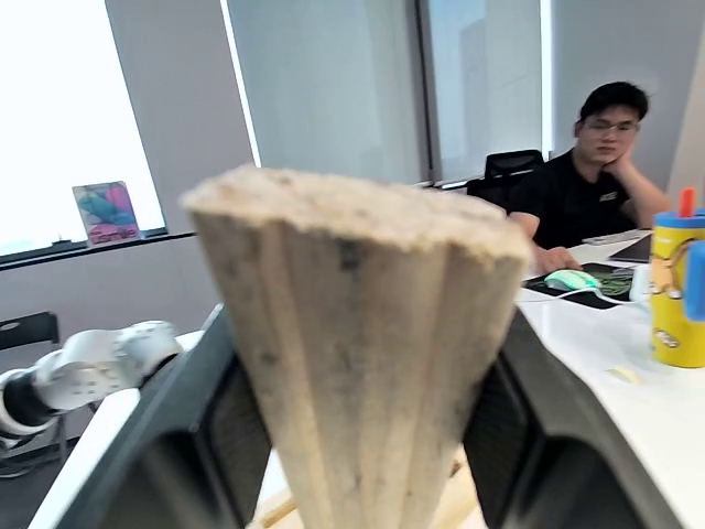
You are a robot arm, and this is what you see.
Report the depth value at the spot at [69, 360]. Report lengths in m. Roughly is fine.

0.33 meters

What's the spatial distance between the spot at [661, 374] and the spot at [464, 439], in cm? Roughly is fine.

55 centimeters

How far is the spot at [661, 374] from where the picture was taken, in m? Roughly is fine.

0.45 meters

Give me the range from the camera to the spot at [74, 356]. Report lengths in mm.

331 millimeters

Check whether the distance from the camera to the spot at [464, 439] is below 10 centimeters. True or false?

true

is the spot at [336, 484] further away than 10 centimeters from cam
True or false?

false

